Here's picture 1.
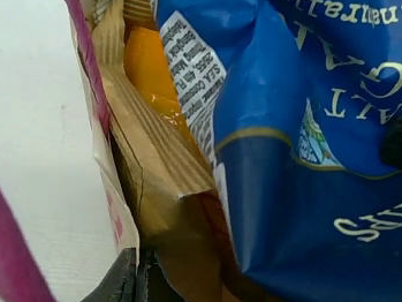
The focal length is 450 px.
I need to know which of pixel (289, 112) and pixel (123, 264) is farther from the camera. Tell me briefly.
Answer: Pixel (123, 264) lies farther out.
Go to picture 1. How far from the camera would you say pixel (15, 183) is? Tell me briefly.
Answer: Pixel (15, 183) sits about 15.1 inches away.
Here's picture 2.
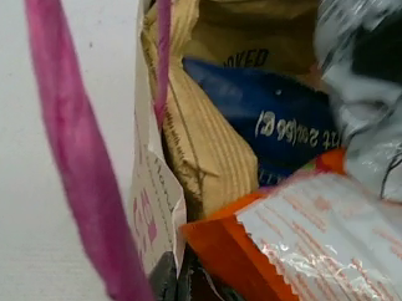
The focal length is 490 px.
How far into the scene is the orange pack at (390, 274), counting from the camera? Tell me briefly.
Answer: The camera is 4.8 inches from the orange pack at (390, 274).
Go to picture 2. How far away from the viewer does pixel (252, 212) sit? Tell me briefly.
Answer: 4.9 inches or so.
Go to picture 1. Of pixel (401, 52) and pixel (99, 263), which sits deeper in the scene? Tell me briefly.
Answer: It would be pixel (99, 263).
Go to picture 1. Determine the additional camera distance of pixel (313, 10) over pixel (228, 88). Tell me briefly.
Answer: That's about 0.8 inches.
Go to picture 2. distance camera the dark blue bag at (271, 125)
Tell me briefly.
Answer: The camera is 7.2 inches from the dark blue bag at (271, 125).
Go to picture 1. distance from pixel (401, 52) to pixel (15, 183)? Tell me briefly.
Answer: About 13.4 inches apart.
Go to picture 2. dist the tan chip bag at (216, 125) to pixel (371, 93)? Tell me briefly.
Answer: approx 2.1 inches
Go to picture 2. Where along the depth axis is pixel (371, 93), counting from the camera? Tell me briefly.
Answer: The depth is 6.1 inches.
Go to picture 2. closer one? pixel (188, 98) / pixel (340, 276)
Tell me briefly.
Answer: Should be pixel (340, 276).
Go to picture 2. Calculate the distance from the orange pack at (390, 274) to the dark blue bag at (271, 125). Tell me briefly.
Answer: Somewhere around 3.0 inches.
